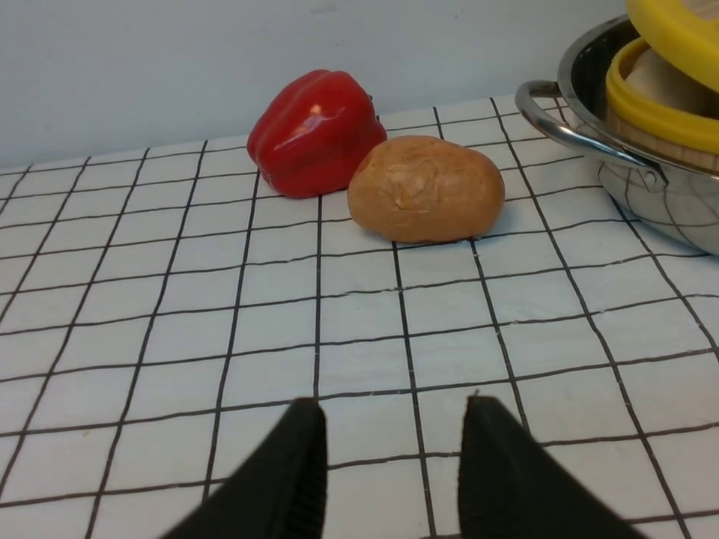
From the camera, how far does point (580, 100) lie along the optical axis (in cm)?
38.0

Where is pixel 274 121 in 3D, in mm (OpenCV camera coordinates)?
(-55, -97, 445)

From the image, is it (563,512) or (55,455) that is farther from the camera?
(55,455)

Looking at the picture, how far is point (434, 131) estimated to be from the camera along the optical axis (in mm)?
516

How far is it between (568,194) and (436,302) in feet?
0.427

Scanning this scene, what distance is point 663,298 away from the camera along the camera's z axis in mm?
342

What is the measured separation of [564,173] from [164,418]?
0.292m

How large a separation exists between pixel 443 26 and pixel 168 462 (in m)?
0.378

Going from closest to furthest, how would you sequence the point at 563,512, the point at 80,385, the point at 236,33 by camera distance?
the point at 563,512 < the point at 80,385 < the point at 236,33

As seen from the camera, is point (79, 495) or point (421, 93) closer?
point (79, 495)

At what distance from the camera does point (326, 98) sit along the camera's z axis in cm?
43.5

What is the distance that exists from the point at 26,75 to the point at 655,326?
0.470m

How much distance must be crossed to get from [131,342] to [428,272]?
0.165m

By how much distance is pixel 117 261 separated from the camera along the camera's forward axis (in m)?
0.426

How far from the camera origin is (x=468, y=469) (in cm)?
10.6

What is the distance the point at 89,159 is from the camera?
547mm

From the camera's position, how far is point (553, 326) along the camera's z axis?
33.5 centimetres

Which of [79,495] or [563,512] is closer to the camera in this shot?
[563,512]

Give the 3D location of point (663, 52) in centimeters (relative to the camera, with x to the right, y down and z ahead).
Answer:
(14.7, -10.5, 32.5)

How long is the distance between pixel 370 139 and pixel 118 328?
7.88 inches

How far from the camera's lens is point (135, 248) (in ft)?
1.431

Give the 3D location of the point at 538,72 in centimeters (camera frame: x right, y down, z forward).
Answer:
(14.4, -15.9, 54.4)

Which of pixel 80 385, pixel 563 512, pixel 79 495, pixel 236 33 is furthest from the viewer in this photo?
pixel 236 33
